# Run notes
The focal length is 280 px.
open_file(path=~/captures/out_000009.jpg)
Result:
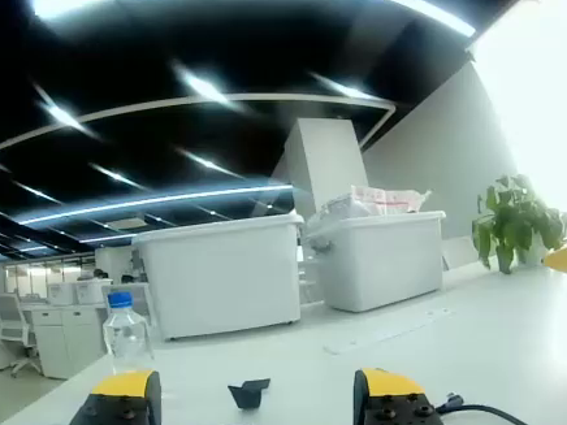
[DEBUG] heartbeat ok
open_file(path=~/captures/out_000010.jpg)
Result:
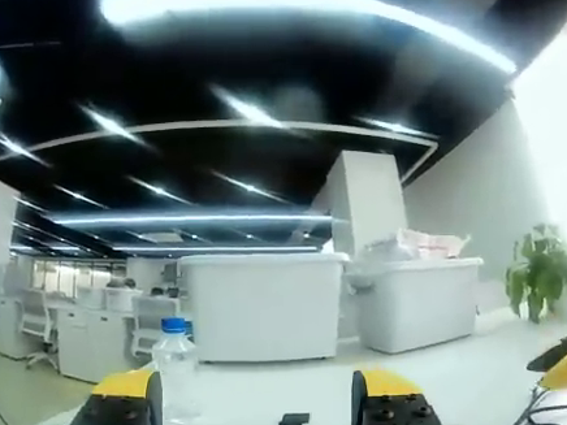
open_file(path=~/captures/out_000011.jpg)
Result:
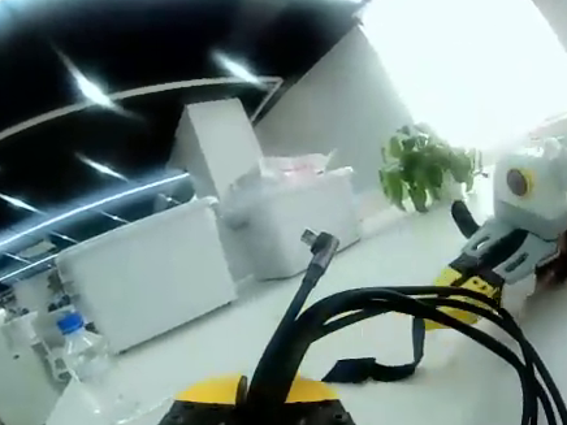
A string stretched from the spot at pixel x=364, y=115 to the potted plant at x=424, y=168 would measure 216 centimeters.
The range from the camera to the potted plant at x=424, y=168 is 87 centimeters.
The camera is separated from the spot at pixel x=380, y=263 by 55 centimeters.
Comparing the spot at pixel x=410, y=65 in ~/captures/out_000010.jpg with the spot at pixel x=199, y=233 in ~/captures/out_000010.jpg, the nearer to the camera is the spot at pixel x=410, y=65 in ~/captures/out_000010.jpg.
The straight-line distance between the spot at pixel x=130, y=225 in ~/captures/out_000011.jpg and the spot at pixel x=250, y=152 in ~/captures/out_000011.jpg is 271 centimeters.
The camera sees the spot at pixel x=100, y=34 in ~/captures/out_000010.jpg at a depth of 165 centimeters.
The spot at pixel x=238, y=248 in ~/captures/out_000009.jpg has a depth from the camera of 64 centimeters.
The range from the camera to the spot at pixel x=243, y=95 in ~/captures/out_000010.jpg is 267 centimeters.
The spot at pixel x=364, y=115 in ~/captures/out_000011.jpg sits 279 centimeters from the camera.
